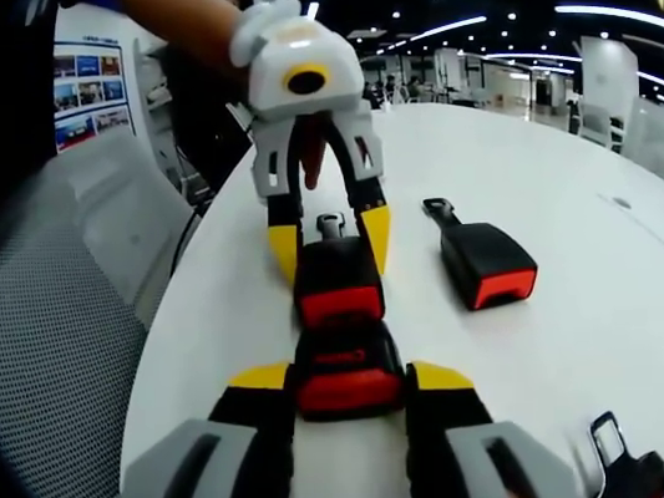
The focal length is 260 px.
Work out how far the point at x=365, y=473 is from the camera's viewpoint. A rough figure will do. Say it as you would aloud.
Eight centimetres.

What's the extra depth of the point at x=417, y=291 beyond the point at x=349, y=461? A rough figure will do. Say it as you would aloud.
Eight centimetres.

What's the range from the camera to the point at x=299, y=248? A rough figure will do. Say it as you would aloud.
Nineteen centimetres.

